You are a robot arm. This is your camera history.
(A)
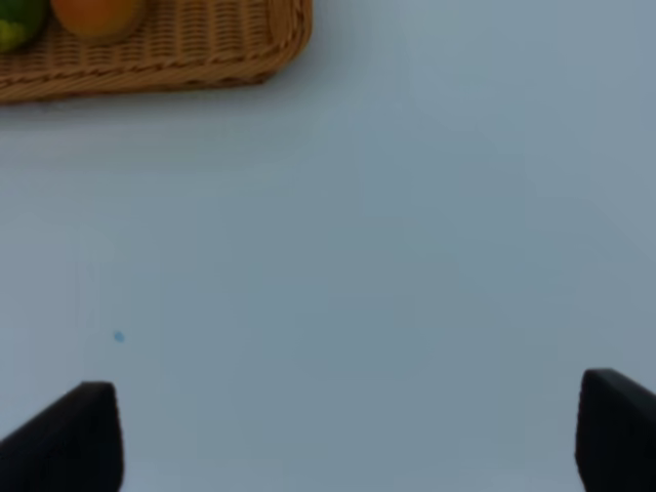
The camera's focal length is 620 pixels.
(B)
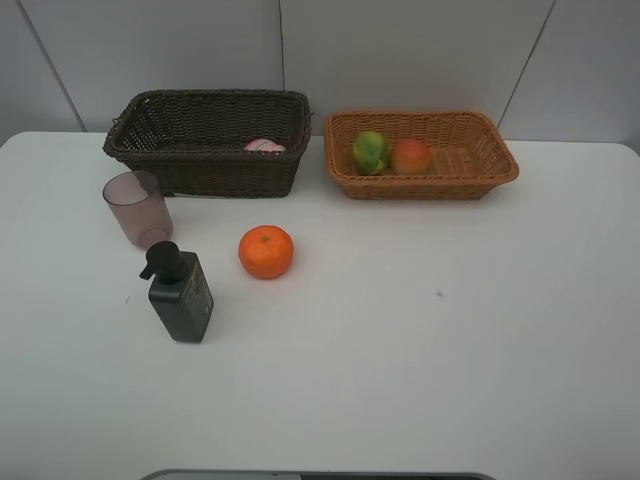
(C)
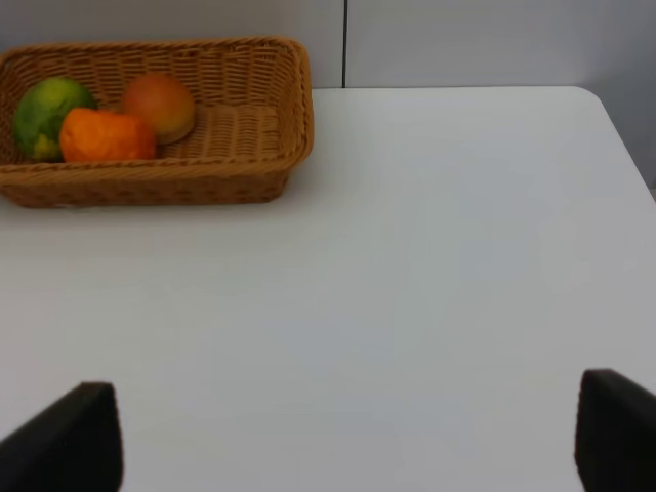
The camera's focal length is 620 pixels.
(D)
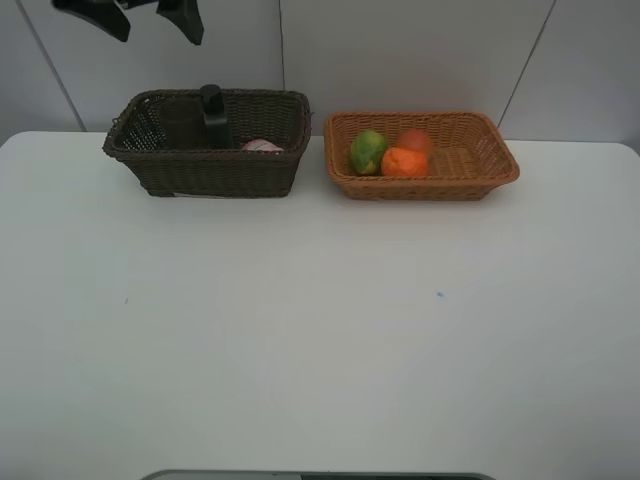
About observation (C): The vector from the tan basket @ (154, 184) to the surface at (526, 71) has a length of 40.2 cm.
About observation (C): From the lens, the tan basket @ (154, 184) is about 50.8 cm away.
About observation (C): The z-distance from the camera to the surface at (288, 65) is 60.7 cm.
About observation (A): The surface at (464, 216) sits 44.1 cm from the camera.
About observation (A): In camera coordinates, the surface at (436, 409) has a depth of 39.8 cm.
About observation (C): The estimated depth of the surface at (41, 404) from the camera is 41.1 cm.
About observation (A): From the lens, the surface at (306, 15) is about 41.9 cm away.
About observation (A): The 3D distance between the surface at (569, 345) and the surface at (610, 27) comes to 25.6 cm.
